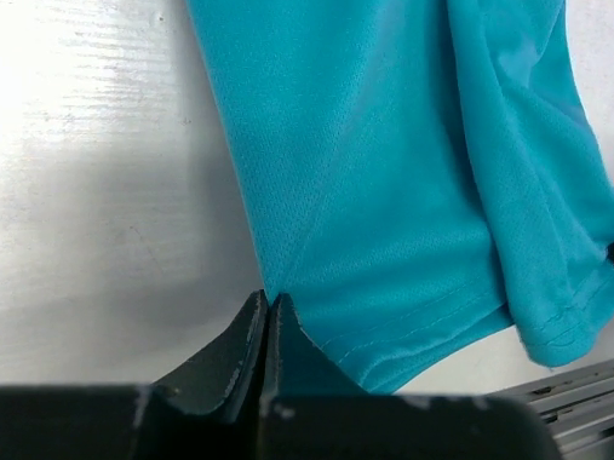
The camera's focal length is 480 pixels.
Q1. Is point (540, 148) nearer the camera than point (183, 115) is? Answer yes or no.
A1. No.

Q2. Is point (577, 12) nearer the camera than point (360, 208) is? Answer yes or no.
A2. No.

Q3. camera to point (228, 0) distance pls
A3. 15.3 cm.

Q4. How far is point (362, 28) from where the picture was taken?
A4. 16.9 cm.

Q5. Quick check: how far is point (362, 28) from point (344, 321)?
A5. 10.4 cm.

Q6. How far does the camera sit from point (344, 321)?
A6. 17.2 cm.

Q7. What is the true 3D distance from point (540, 148) to point (360, 208)?
A7. 9.8 cm.

